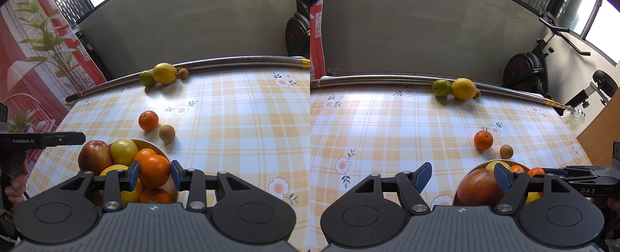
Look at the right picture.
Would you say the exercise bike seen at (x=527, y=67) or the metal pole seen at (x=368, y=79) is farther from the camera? the exercise bike
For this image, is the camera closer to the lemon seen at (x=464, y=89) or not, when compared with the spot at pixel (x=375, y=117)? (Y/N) N
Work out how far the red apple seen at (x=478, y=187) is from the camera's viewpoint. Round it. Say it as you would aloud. six inches
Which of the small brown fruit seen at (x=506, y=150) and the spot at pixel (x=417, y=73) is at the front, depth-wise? the small brown fruit seen at (x=506, y=150)
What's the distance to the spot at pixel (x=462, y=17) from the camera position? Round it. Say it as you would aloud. thirty-nine inches
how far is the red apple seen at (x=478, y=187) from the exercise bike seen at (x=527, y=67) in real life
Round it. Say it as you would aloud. fifty inches
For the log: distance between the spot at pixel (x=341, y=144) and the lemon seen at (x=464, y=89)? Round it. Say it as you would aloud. twelve inches
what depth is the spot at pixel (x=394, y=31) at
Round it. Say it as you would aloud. thirty-seven inches
